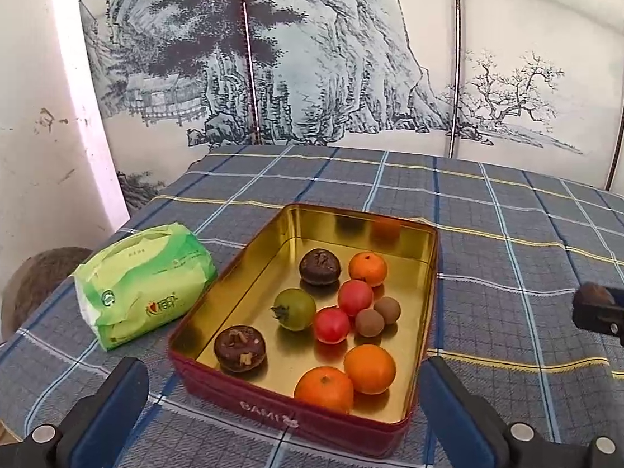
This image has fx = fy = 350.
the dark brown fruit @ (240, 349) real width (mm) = 40
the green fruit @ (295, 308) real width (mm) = 36
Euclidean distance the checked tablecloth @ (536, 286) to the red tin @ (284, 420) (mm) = 318
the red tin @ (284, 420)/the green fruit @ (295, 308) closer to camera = red tin
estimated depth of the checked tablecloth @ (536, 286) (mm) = 317
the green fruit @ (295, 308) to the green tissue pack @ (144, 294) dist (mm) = 134
